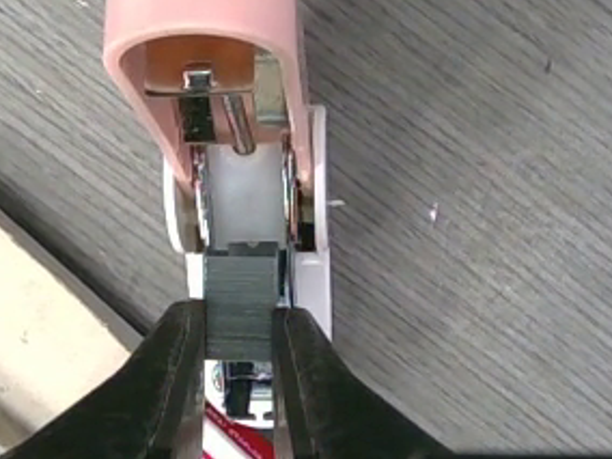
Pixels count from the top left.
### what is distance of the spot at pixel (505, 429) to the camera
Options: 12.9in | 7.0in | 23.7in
7.0in

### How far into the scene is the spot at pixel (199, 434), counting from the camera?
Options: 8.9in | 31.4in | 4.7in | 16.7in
4.7in

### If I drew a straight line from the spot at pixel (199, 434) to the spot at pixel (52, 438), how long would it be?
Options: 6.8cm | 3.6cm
3.6cm

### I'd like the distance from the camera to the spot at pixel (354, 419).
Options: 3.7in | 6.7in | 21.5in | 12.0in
3.7in

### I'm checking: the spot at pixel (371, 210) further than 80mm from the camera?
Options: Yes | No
Yes

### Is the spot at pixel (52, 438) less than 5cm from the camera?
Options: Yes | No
No

